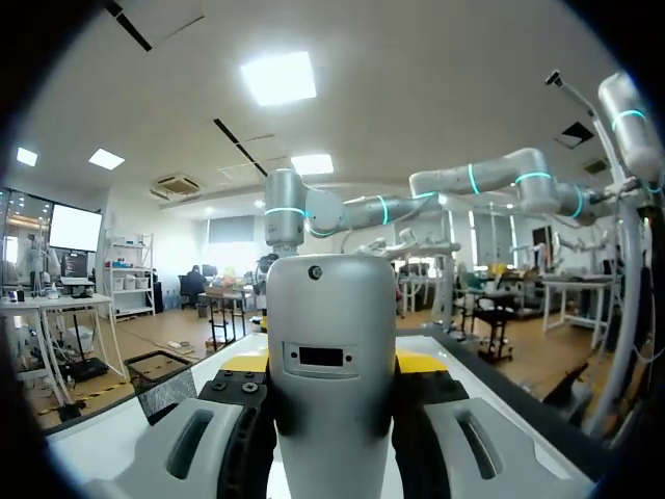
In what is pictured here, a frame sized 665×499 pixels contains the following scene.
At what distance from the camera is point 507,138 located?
1.99 m

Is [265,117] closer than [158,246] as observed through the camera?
Yes

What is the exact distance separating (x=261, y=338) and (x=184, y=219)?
554.5cm

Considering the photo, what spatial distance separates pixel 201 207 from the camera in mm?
4300

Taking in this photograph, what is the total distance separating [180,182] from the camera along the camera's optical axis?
315.4 centimetres

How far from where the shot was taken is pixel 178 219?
4.41 meters

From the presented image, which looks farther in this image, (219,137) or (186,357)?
(219,137)

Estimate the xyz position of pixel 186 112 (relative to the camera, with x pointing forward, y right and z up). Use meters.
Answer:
(1.564, -1.628, 1.555)

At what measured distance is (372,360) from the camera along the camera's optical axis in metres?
0.07

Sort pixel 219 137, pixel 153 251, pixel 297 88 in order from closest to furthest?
1. pixel 297 88
2. pixel 219 137
3. pixel 153 251

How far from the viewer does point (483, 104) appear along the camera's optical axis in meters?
1.53

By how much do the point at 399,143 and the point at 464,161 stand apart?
1.23m

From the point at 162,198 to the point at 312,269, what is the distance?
536.4 cm

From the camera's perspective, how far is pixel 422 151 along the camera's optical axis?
2772 millimetres

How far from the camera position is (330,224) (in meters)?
0.55

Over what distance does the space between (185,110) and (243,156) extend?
1.29 metres

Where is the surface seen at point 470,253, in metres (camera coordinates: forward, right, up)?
(4.351, 3.009, 0.085)

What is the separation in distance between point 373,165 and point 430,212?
117.68 inches

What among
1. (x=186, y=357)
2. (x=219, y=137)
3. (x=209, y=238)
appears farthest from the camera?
(x=209, y=238)

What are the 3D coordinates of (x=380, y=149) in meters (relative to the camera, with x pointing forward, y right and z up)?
(2.820, 0.615, 1.529)

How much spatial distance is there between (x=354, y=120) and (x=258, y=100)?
1114mm

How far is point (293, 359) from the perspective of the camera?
75 mm

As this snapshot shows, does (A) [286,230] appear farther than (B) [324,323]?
Yes
